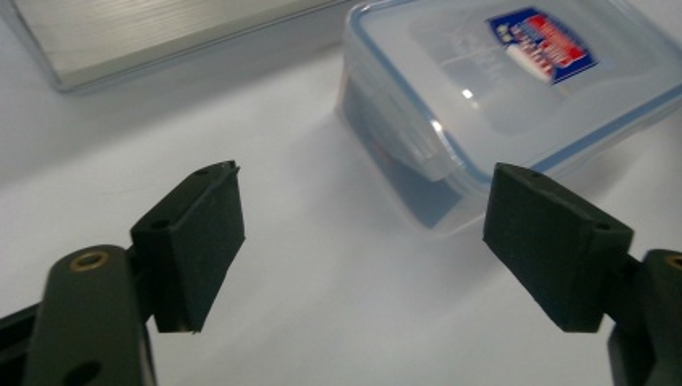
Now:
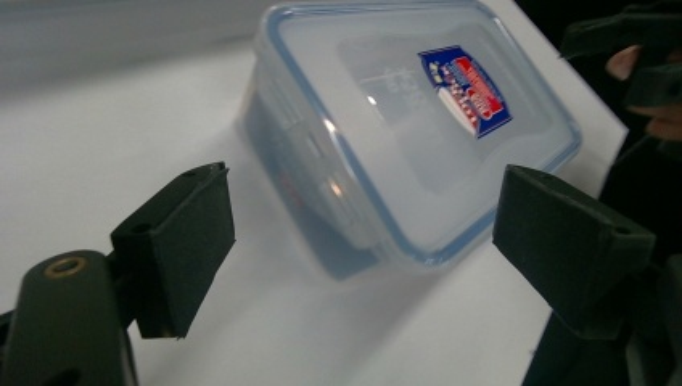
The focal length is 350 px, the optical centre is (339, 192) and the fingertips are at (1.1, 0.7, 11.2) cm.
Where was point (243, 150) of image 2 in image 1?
[342, 128]
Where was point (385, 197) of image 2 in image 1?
[454, 134]
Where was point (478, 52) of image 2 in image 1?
[556, 8]
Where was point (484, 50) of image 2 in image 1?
[565, 6]
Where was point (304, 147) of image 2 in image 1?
[386, 107]
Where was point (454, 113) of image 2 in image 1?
[525, 65]
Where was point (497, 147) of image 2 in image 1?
[579, 89]
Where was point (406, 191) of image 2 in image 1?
[475, 130]
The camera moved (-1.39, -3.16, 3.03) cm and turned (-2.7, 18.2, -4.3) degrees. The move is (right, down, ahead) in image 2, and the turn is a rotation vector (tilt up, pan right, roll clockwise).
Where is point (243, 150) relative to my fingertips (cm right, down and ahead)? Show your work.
Same point in image 1: (342, 128)
Lens distortion: small
Corrected for the turn = (342, 128) rotated by (2.7, -18.2, 4.3) degrees = (233, 103)
Disparity in y = 103 - 150 = -47 px
Pixels from centre = 103 - 192 = -89 px
Depth = (focal length × move down - pixels from centre × move ahead) / disparity = (350 × (-3.16) - (-89) × 3.03) / (-47) = (-1106 - (-269.67)) / (-47) = -836.33 / (-47) = 17.8 cm
Right of the camera = (x - centre x) × depth / focal length = (243 - 339) × 17.8 / 350 = -4.9 cm
Down from the camera = (y - centre y) × depth / focal length = (150 - 192) × 17.8 / 350 = -2.1 cm
From the fingertips = (right, down, depth) - fingertips = (-4.9, -2.1, 17.8) - (1.1, 0.7, 11.2) = (-6.0, -2.8, 6.6) cm
Between the fingers? no
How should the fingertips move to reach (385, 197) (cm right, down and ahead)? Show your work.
Same point in image 1: (454, 134)
Lens distortion: small
Corrected for the turn = (454, 134) rotated by (2.7, -18.2, 4.3) degrees = (344, 125)
Disparity in y = 125 - 197 = -72 px
Pixels from centre = 125 - 192 = -67 px
Depth = (focal length × move down - pixels from centre × move ahead) / disparity = (350 × (-3.16) - (-67) × 3.03) / (-72) = (-1106 - (-203.01)) / (-72) = -902.99 / (-72) = 12.5 cm
Right of the camera = (x - centre x) × depth / focal length = (385 - 339) × 12.5 / 350 = 1.6 cm
Down from the camera = (y - centre y) × depth / focal length = (197 - 192) × 12.5 / 350 = 0.2 cm
From the fingertips = (right, down, depth) - fingertips = (1.6, 0.2, 12.5) - (1.1, 0.7, 11.2) = (0.5, -0.5, 1.3) cm
Between the fingers? maybe
